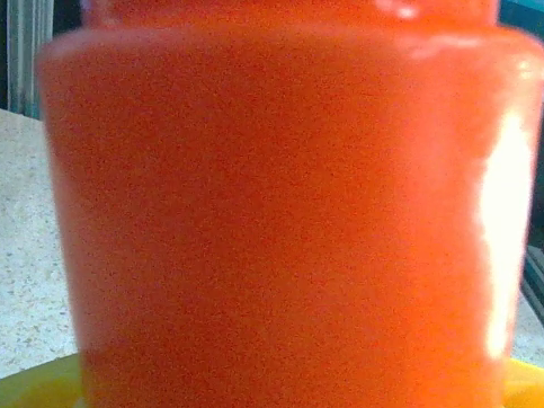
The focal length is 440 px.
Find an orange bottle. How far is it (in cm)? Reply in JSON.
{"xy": [285, 211], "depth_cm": 4.4}
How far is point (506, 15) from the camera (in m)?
0.522
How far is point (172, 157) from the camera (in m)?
0.044
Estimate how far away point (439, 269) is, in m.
0.047
